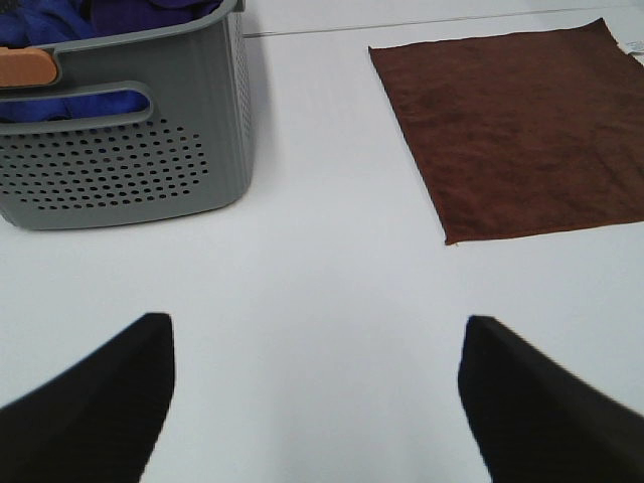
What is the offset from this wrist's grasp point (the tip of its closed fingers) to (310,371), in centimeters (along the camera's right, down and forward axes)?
(-0.7, 8.3, 25.4)

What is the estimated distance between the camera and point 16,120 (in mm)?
355

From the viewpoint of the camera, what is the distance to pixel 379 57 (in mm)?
651

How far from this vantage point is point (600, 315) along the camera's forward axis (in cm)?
40.5

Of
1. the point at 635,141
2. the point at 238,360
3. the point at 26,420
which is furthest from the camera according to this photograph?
the point at 635,141

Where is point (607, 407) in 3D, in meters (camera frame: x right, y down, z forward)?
(0.046, 0.030, 0.081)

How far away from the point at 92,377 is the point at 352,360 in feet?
1.02

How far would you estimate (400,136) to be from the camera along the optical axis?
0.55 metres

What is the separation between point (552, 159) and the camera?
0.52 meters

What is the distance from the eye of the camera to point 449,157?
52.7cm

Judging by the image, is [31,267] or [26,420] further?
[31,267]

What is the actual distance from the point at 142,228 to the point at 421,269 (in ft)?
0.85

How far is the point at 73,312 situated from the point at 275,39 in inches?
17.55

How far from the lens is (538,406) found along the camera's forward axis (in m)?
0.09

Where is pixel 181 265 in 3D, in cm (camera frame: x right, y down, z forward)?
(-12.3, 4.0, 44.0)

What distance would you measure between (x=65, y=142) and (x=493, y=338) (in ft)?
1.19

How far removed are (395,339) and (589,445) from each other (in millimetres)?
328

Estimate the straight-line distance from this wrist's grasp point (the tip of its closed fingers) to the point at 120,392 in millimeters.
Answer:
47

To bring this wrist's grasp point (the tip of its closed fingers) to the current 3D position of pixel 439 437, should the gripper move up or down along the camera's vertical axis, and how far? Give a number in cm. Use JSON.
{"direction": "down", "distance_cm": 11.8}

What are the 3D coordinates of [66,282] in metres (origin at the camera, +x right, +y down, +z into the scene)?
(-0.217, 0.054, 0.429)

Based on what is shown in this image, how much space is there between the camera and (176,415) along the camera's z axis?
0.35 m

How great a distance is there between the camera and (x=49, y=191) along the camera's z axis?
1.362 feet

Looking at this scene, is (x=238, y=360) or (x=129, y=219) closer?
(x=238, y=360)

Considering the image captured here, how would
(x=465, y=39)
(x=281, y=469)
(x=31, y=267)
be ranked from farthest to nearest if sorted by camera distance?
(x=465, y=39)
(x=31, y=267)
(x=281, y=469)

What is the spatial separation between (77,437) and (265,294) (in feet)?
1.14

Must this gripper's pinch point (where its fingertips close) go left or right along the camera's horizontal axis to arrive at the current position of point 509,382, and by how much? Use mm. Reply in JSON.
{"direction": "right", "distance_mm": 36}

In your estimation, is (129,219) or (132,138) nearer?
(132,138)
